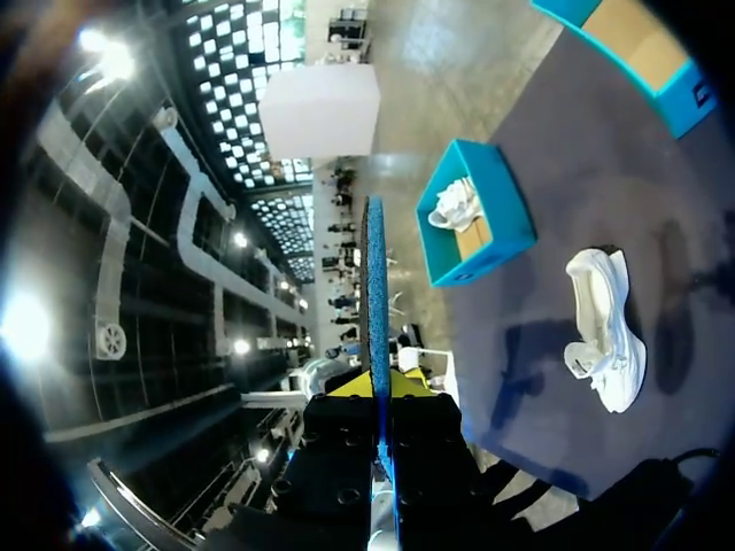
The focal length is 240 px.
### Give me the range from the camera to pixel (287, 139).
4.916 m

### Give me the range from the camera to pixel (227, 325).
5.938 m

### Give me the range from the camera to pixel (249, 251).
7.290 m

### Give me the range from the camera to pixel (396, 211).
4.241 m

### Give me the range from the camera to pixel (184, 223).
4.461 m

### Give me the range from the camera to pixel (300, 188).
7.185 m

